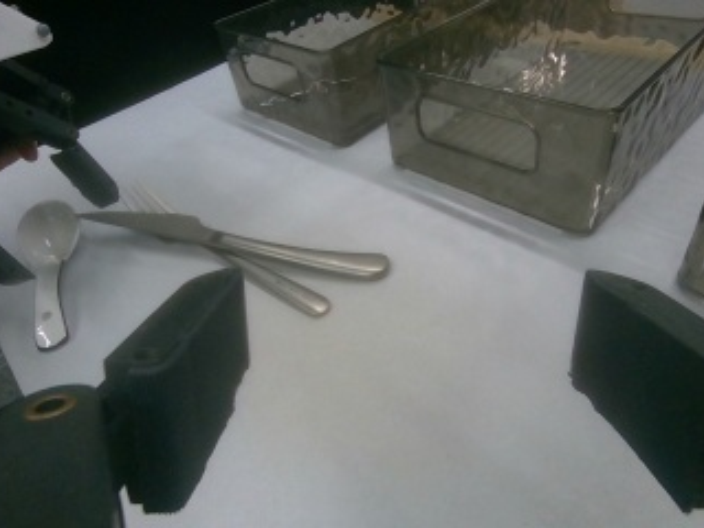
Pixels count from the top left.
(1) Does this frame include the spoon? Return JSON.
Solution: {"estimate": true}
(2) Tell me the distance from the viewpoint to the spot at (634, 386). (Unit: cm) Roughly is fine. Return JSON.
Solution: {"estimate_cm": 8}
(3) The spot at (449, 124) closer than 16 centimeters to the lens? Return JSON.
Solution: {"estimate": false}
